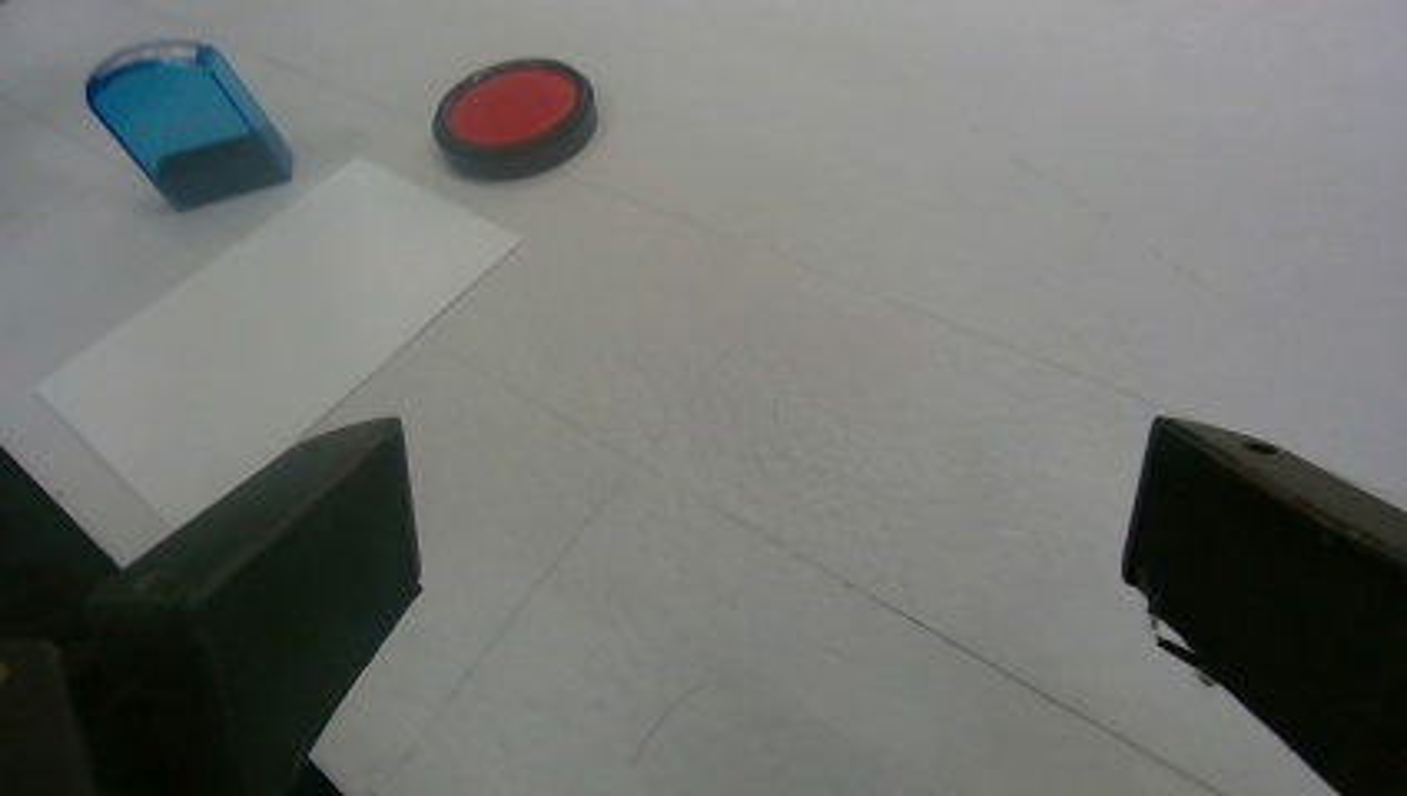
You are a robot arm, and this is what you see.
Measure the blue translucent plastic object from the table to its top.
5.8 centimetres
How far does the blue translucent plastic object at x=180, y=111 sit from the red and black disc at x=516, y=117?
12.7 centimetres
